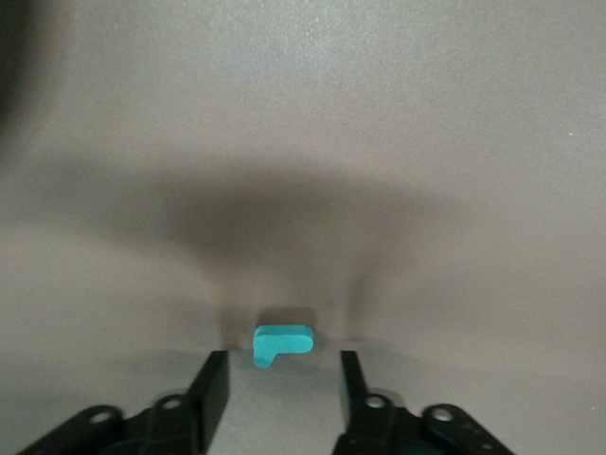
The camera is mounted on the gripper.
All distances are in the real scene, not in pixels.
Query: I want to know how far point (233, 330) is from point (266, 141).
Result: 8.1cm
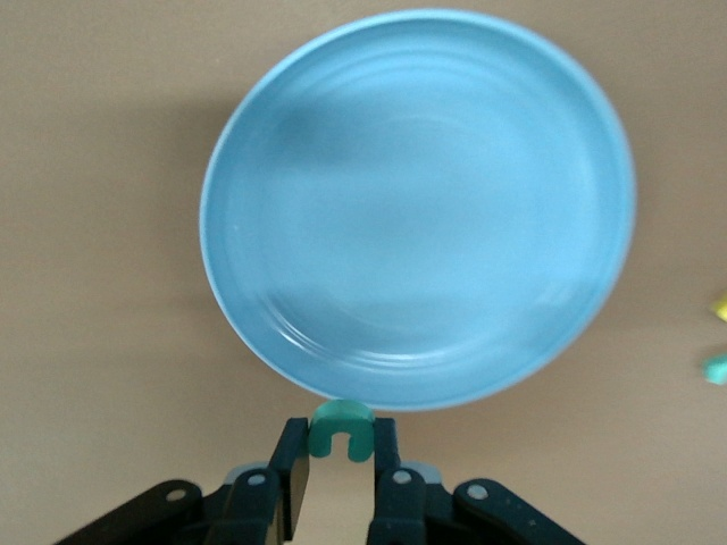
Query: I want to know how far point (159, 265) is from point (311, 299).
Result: 8.2cm
